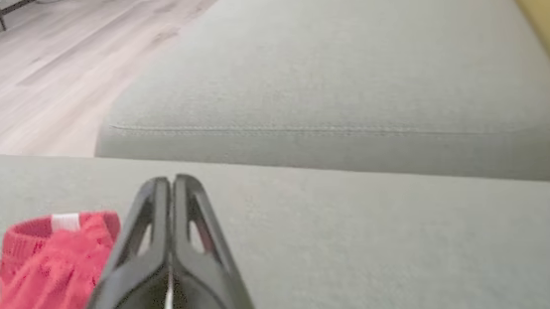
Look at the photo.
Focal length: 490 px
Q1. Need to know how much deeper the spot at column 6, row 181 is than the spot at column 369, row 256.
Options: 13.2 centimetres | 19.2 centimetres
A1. 13.2 centimetres

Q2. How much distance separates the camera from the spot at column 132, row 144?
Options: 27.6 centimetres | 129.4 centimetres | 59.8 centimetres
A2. 59.8 centimetres

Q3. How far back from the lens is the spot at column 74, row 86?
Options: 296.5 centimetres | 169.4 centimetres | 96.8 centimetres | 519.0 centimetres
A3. 169.4 centimetres

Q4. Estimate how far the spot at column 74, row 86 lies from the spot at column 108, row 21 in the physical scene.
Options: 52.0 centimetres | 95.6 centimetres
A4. 95.6 centimetres

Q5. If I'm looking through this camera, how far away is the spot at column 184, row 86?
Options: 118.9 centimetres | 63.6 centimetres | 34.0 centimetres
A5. 63.6 centimetres

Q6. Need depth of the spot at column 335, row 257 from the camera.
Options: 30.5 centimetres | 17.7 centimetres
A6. 30.5 centimetres

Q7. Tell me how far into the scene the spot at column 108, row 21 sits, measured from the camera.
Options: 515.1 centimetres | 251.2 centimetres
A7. 251.2 centimetres

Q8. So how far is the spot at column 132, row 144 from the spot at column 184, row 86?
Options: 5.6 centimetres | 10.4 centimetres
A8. 10.4 centimetres

